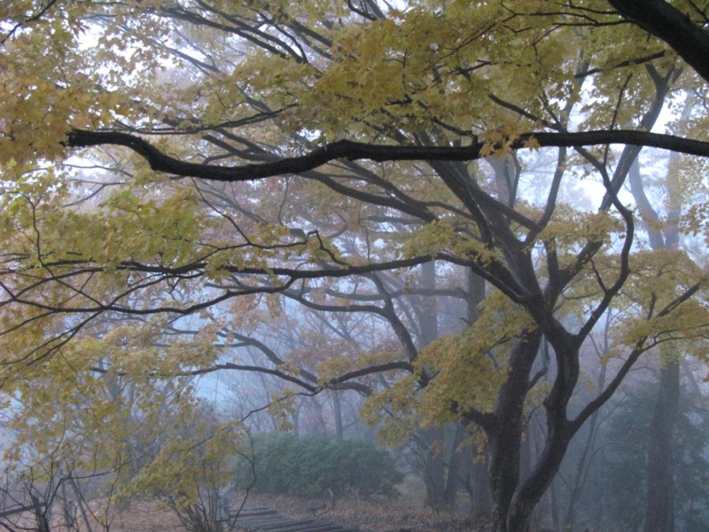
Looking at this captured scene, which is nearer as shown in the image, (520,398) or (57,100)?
(57,100)

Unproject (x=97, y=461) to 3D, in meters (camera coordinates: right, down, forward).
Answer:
(-2.83, 2.16, 6.59)

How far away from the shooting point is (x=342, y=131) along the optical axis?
512 centimetres

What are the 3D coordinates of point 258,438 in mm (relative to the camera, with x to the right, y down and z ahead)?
(-2938, 5267, 18250)

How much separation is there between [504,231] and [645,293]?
213 cm

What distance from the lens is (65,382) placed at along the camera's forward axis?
20.8 ft

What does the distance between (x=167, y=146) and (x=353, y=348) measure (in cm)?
1074

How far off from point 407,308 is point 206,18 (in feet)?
39.1

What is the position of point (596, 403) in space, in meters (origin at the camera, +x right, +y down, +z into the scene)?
(3.12, 1.78, 7.70)

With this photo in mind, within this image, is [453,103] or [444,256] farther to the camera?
[444,256]

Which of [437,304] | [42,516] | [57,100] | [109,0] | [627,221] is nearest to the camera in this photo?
[57,100]

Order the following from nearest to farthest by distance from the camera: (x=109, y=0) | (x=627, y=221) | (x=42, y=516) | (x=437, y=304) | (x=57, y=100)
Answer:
1. (x=57, y=100)
2. (x=42, y=516)
3. (x=627, y=221)
4. (x=109, y=0)
5. (x=437, y=304)

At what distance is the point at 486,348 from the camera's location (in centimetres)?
775

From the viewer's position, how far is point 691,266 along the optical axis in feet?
26.8

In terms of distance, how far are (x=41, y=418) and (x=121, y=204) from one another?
3.48 meters

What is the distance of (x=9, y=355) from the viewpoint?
5598 mm

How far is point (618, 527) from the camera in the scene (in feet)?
54.6

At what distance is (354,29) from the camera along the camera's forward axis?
5684 mm

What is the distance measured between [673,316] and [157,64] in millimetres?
6906

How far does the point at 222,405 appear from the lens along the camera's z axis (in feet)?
95.0

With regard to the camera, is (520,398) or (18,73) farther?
(520,398)

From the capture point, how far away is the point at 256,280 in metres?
11.9

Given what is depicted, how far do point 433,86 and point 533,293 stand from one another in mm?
3369
